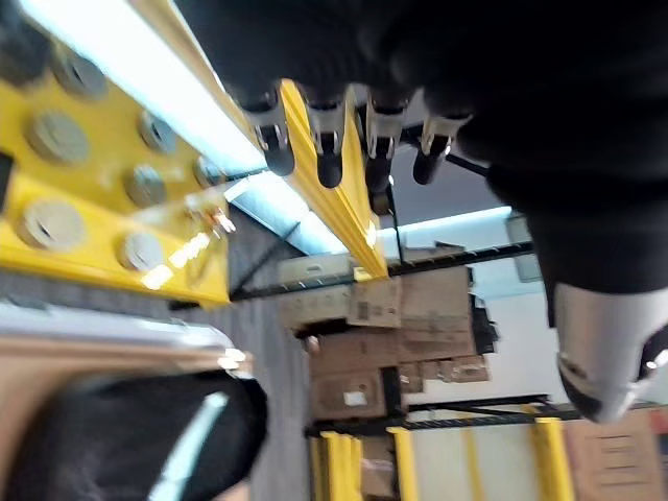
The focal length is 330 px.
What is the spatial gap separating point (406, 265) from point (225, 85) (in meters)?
0.78

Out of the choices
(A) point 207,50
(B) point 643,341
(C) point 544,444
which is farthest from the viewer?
(C) point 544,444

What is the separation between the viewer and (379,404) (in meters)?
1.31

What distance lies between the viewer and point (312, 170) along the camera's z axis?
0.40 m

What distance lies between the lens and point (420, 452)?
1.42m

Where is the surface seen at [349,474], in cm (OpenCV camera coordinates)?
(2.6, 73.0, 117.3)

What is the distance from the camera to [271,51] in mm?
69

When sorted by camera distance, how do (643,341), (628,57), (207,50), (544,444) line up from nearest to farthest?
(628,57)
(207,50)
(643,341)
(544,444)

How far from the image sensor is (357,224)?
0.58 meters

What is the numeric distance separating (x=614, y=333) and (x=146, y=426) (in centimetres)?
31.3

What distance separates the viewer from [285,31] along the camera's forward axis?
6.3cm

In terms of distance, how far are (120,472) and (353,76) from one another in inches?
11.21

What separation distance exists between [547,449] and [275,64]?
1561 mm

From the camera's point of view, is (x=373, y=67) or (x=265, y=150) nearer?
(x=373, y=67)

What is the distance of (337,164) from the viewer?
15.3 cm

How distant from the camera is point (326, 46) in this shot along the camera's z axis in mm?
65

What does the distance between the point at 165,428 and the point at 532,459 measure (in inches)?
61.52

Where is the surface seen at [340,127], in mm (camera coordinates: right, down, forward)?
(0, -59, 134)

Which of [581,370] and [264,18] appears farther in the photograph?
[581,370]

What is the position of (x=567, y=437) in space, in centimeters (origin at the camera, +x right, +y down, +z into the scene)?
(86.5, 64.3, 125.8)

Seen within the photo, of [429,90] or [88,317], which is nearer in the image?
[429,90]

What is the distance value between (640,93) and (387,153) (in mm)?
101

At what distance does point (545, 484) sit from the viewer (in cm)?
126.9
